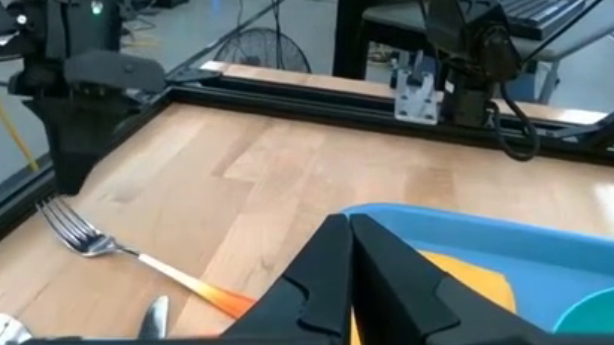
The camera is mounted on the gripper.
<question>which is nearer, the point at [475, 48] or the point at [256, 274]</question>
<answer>the point at [256, 274]</answer>
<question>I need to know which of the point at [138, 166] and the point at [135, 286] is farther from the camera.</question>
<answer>the point at [138, 166]</answer>
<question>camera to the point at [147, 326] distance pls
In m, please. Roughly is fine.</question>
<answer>0.30 metres</answer>
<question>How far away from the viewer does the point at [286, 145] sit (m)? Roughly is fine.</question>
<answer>0.53 metres</answer>
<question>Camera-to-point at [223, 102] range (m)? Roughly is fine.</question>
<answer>0.60 metres</answer>
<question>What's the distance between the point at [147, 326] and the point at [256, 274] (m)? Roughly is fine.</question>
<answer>0.08 metres</answer>
